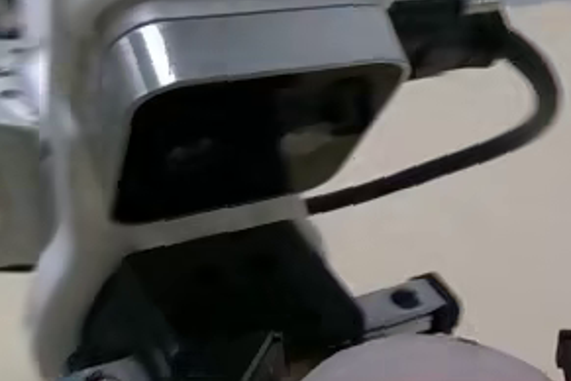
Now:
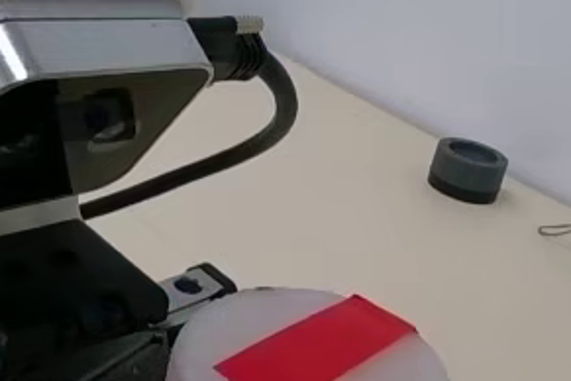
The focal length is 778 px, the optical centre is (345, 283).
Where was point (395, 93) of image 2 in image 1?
out of view
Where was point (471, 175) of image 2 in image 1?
out of view
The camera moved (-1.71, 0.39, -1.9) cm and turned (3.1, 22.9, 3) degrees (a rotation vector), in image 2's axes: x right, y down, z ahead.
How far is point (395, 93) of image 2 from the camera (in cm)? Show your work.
Match in image 1: out of view, so can't triangulate
Depth by eye ≈ 80.1 cm
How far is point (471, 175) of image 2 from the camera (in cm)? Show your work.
Match in image 1: out of view, so can't triangulate
Depth by eye ≈ 64.5 cm
